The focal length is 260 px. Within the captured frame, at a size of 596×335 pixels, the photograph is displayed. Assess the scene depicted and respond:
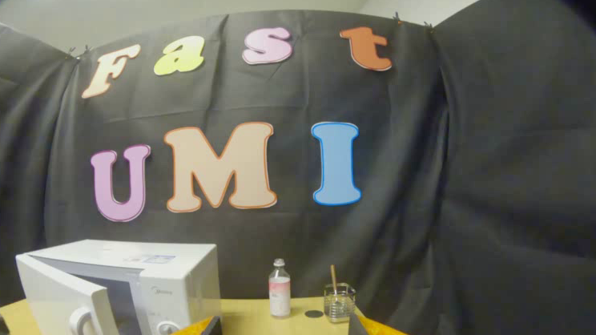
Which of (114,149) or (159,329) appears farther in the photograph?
(114,149)

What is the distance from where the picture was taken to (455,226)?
30.36 inches

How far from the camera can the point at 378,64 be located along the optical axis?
0.918m

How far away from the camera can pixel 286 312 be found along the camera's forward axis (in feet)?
2.029

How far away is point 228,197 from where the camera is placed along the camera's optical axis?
77.5cm

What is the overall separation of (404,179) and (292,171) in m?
0.382

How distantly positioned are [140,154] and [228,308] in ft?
2.180

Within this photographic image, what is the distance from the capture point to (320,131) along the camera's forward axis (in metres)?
0.837

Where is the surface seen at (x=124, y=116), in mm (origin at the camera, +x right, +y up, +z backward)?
(-654, 258, -815)

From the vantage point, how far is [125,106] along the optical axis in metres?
0.825

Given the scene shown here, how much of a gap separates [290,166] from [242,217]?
9.30 inches

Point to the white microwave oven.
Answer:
(122, 287)

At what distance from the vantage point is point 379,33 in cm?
96.1

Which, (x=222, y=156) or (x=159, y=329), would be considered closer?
(x=159, y=329)

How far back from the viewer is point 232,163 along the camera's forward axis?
2.598ft

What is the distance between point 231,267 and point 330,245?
0.333 meters

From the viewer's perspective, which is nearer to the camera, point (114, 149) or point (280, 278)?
point (280, 278)

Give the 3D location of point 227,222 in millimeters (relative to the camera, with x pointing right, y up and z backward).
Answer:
(-222, -190, -764)
